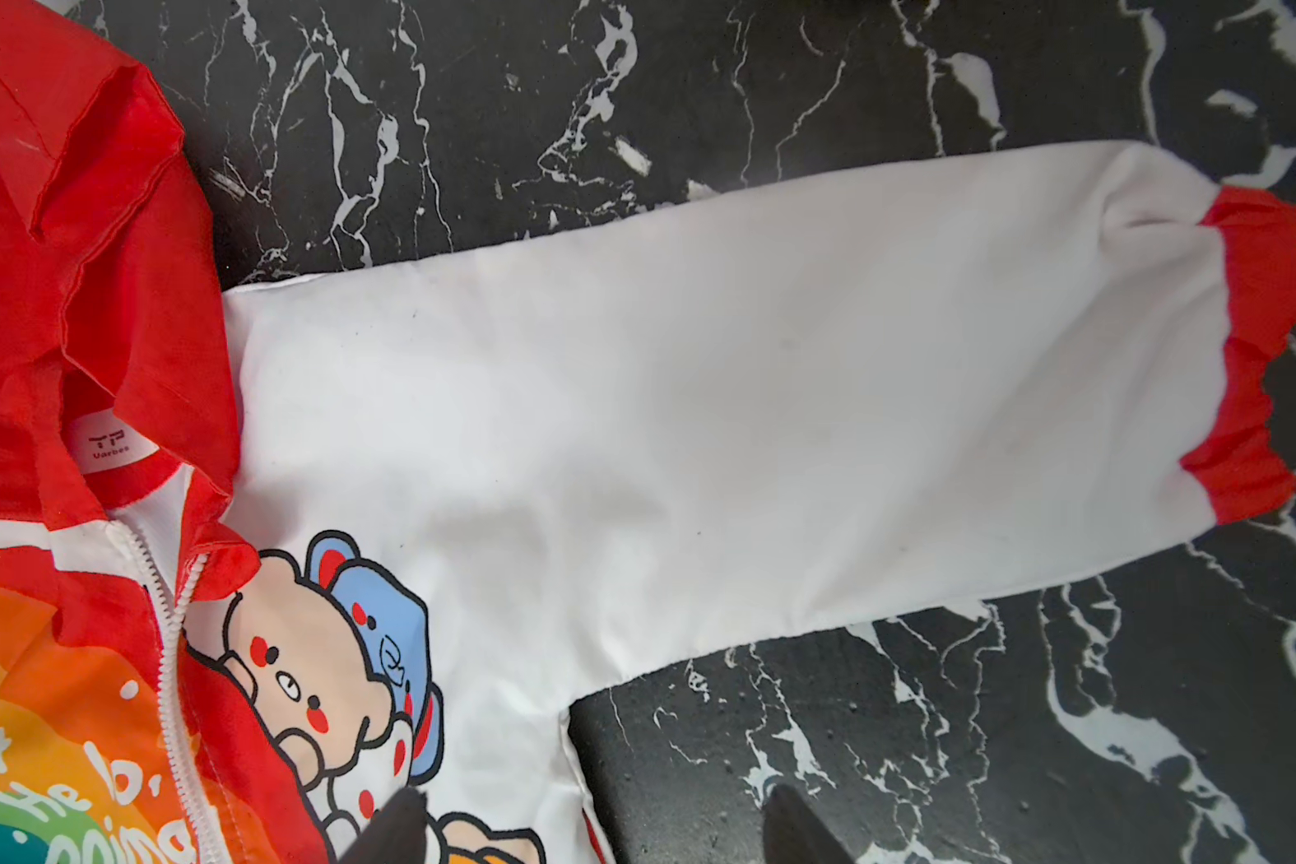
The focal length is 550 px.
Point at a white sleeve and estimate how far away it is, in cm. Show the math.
Position in the image: (803, 406)
Endpoints: (272, 523), (1230, 333)
Apparent span = √((1230 − 272)² + (523 − 333)²) = 977 px
True span ≈ 33.6 cm
Distance from the camera = focal length × true span / apparent span = 550 × 33.6 / 977 = 18.9 cm
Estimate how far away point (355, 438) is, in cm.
22.9
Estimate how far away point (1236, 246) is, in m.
0.151
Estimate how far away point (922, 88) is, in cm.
18.2
